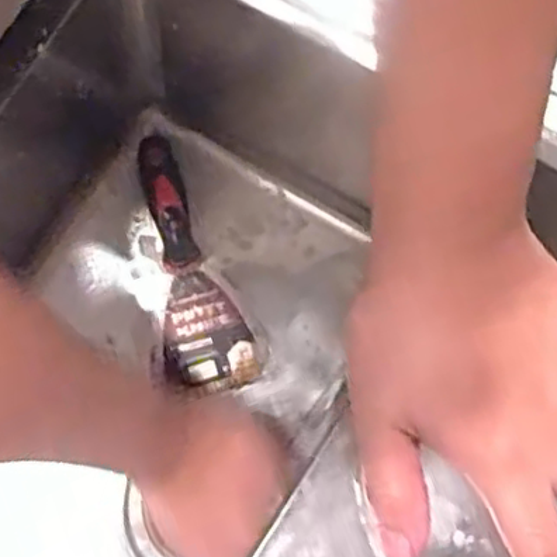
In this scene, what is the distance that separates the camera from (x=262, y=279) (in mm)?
650

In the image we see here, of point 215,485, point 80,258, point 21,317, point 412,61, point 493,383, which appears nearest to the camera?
point 412,61

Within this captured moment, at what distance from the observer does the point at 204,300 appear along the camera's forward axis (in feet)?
2.078

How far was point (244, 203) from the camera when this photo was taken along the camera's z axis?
66.1cm

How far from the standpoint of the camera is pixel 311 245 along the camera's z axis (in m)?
0.660

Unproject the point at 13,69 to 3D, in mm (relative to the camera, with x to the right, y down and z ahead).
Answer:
(-144, -113, 431)

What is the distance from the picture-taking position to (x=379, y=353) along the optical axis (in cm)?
34.2

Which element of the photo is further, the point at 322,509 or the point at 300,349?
the point at 300,349

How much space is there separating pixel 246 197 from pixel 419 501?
36.3cm

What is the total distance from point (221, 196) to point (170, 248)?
0.061m

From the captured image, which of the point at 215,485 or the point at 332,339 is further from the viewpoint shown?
the point at 332,339

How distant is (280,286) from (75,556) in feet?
0.841

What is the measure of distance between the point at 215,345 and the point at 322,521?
284 millimetres

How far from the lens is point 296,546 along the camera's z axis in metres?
0.356

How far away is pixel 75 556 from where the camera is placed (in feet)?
2.036

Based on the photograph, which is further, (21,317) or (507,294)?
(21,317)

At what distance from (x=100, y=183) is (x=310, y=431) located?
248mm

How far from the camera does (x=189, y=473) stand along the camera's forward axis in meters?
0.535

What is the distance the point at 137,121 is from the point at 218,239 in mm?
115

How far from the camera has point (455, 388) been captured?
1.097 feet

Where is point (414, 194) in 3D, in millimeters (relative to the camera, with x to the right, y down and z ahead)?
(52, -32, 325)

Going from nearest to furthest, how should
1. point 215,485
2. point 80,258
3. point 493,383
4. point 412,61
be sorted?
point 412,61
point 493,383
point 215,485
point 80,258

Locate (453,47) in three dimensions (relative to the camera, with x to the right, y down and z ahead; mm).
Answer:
(61, -81, 294)
